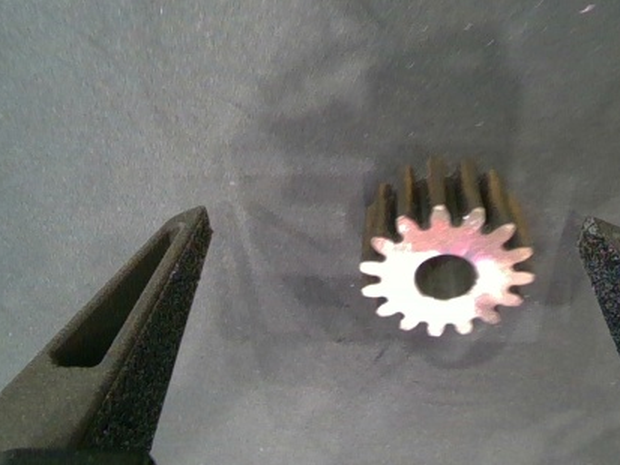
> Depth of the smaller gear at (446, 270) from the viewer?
12.3 cm
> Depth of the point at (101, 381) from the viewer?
7.6 cm
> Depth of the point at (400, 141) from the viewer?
12.3 cm
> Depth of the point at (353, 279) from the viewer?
15.3 cm
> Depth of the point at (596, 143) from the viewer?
11.5 cm
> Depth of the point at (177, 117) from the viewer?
12.8 cm
